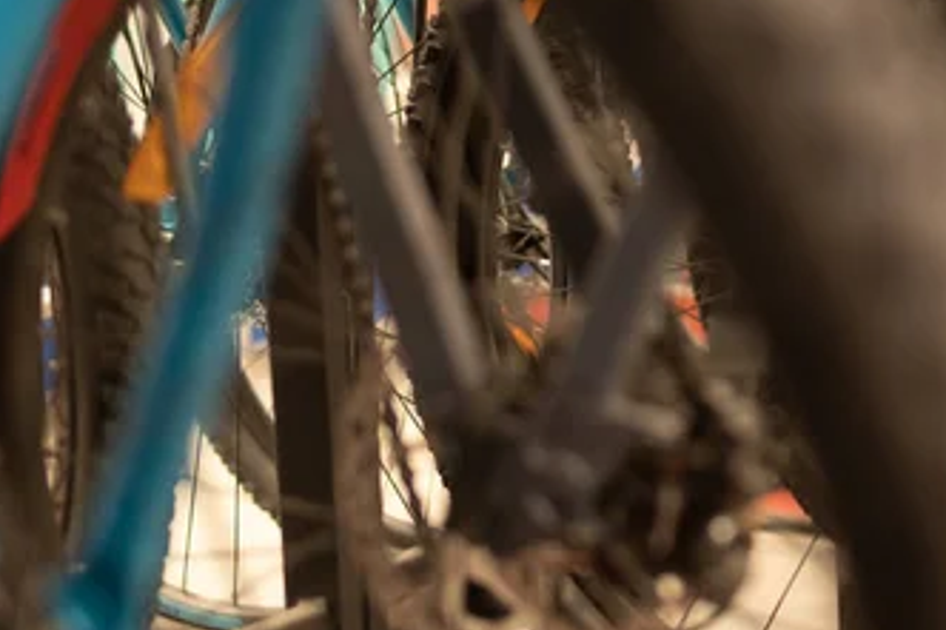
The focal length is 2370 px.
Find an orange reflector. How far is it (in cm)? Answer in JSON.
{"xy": [189, 118], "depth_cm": 120.5}
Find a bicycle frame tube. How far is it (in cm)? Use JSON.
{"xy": [217, 252], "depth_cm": 89.8}
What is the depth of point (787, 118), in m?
0.67
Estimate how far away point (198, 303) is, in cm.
89.9
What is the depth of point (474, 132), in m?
1.47
